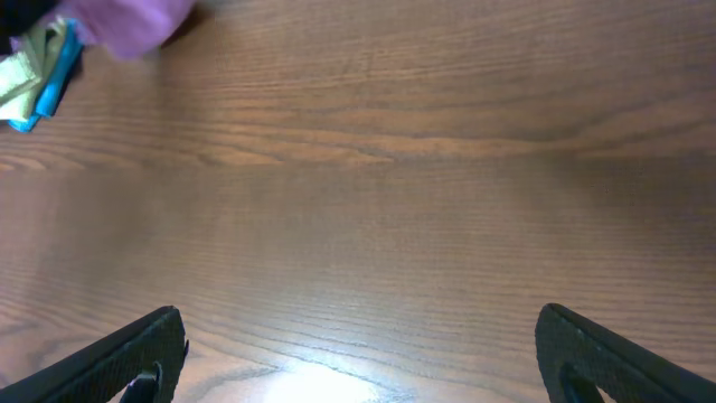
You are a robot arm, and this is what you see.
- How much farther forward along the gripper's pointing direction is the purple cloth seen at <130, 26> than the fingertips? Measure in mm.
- 340 mm
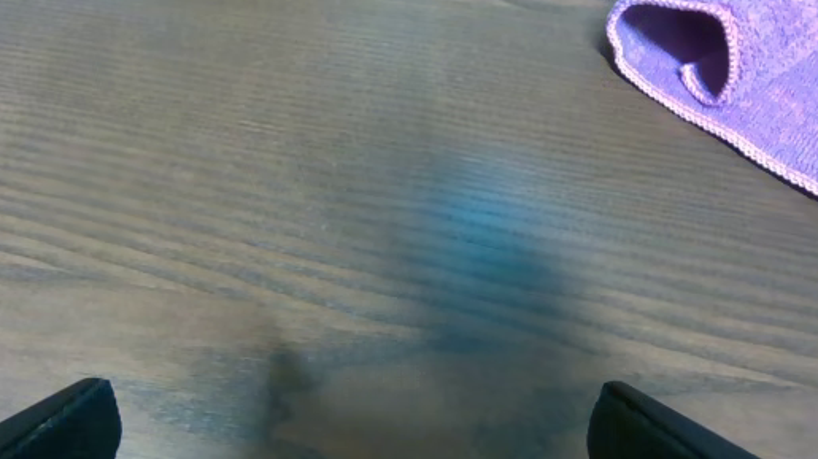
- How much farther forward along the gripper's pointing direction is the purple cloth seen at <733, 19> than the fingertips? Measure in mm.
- 155 mm
